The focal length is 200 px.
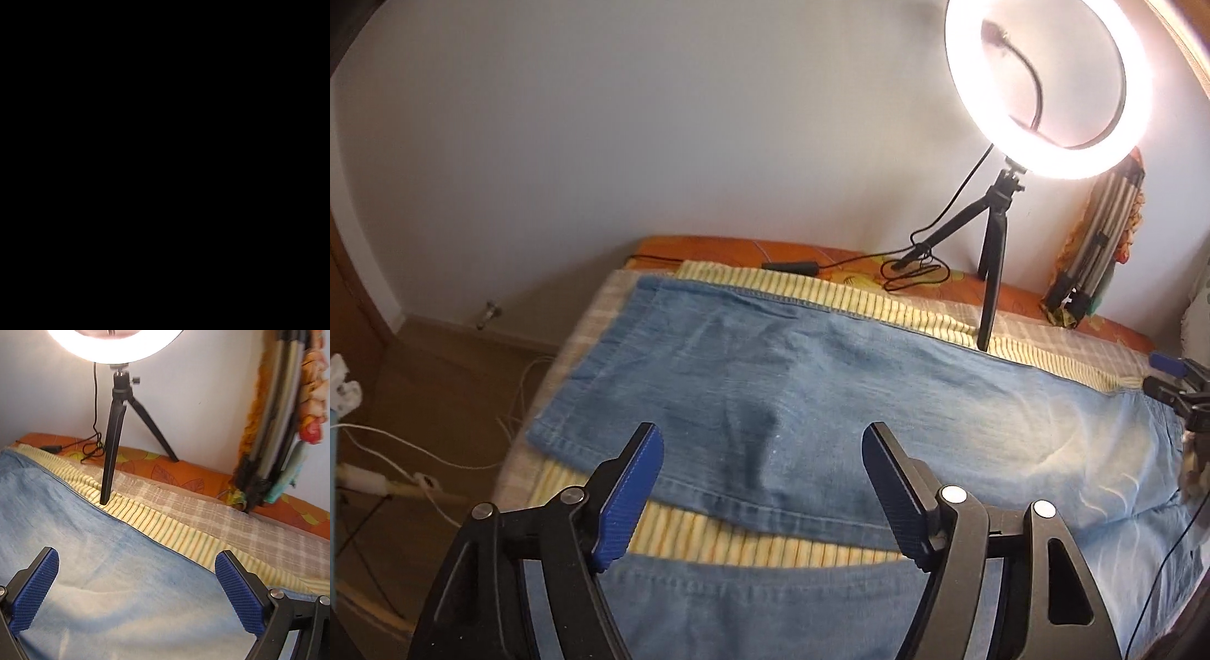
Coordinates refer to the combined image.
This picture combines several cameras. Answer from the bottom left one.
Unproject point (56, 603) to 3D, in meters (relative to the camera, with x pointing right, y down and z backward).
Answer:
(-0.114, 0.120, -0.173)

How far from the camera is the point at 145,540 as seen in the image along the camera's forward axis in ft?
0.818

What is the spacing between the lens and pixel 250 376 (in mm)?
267

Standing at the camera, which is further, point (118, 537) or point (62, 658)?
point (118, 537)

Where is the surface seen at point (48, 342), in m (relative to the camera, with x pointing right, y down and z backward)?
(-0.252, -0.363, -0.306)

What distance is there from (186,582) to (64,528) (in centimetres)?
17.4

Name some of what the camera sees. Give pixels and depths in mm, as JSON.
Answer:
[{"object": "small black tripod", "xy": [112, 436], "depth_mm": 291}]

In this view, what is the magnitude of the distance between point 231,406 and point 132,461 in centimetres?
23.0

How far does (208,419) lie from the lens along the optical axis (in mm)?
355

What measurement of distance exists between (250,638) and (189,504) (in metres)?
0.205

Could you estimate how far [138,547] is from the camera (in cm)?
24.1

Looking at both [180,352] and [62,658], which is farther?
[180,352]

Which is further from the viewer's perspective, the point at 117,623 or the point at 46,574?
the point at 117,623

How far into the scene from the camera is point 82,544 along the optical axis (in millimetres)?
234

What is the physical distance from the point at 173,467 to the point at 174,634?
31.2cm

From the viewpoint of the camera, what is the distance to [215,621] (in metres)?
0.185

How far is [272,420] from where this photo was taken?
9.32 inches

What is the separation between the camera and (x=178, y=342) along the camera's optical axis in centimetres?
26.7
